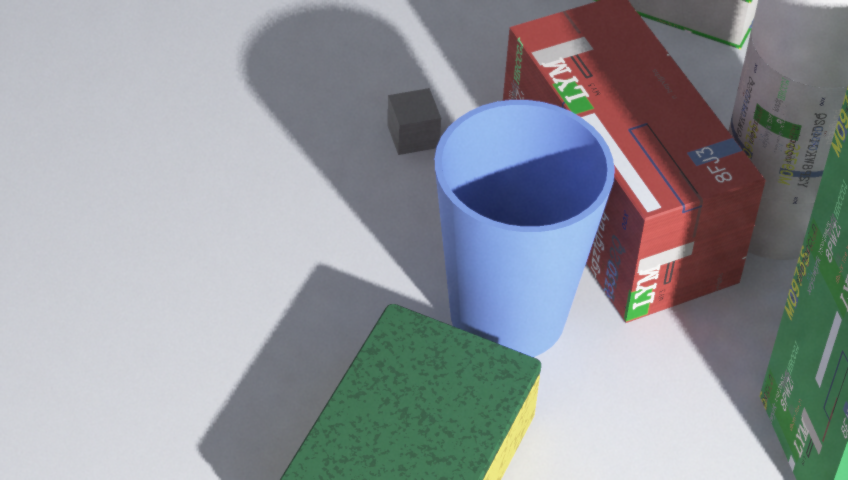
Estimate the camera's range to the cube at (x=413, y=121). Use a full sentence. -> The range from the camera to the cube at (x=413, y=121) is 93.6 centimeters.
Point (x=493, y=130) nearer to the lens than point (x=579, y=0)? -> yes
Tell me how far into the scene the cup at (x=524, y=188) sits, measured from the camera. Use a full sentence. -> The range from the camera to the cup at (x=524, y=188) is 86.5 centimeters.
The cube at (x=413, y=121) is how far from the cup at (x=524, y=188)? Use a full sentence. -> distance from the cup at (x=524, y=188) to the cube at (x=413, y=121) is roughly 9.4 centimeters
